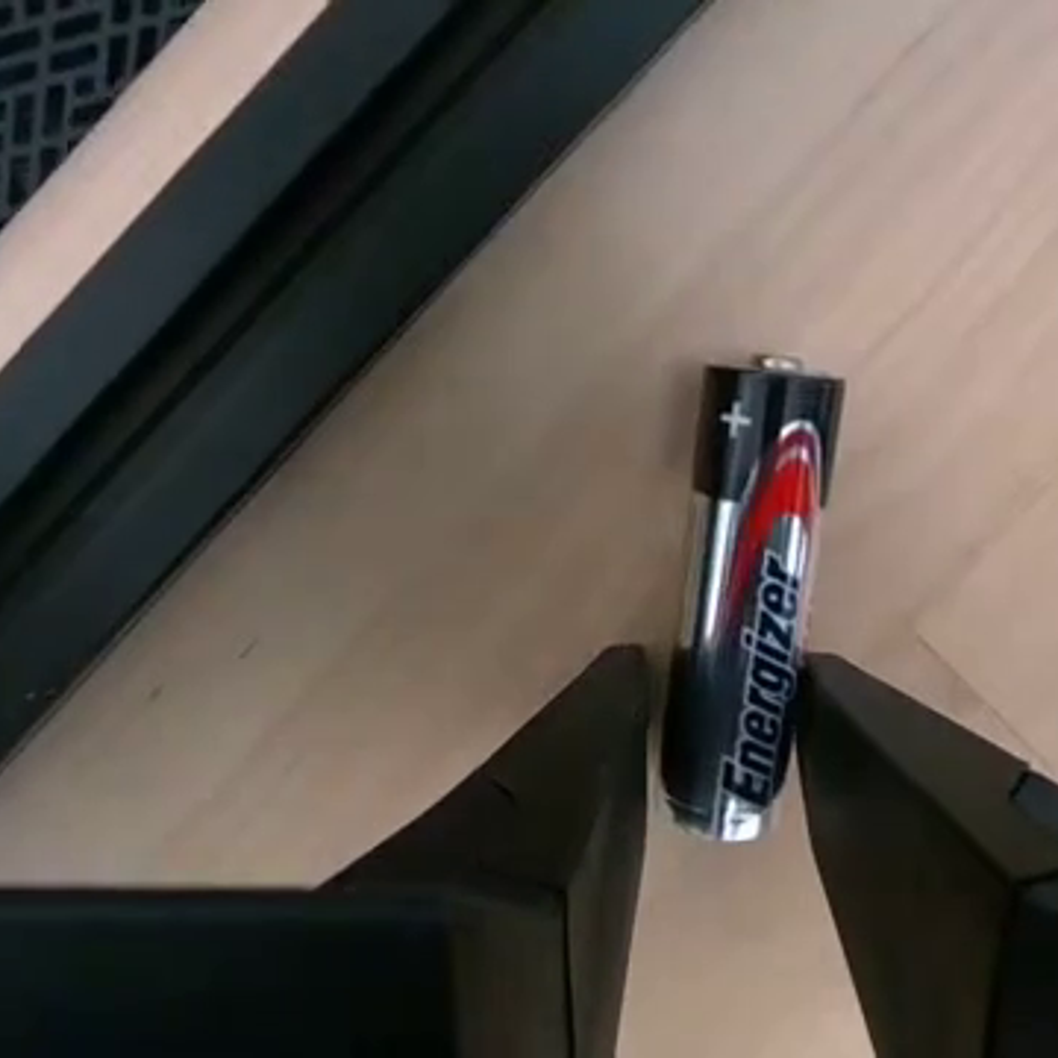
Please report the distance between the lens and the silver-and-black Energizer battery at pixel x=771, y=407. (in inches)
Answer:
Maybe 3.6 inches.
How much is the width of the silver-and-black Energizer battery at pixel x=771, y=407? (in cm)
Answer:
Probably around 1.2 centimeters.
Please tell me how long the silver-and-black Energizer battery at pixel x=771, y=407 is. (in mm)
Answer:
It measures roughly 50 millimeters.
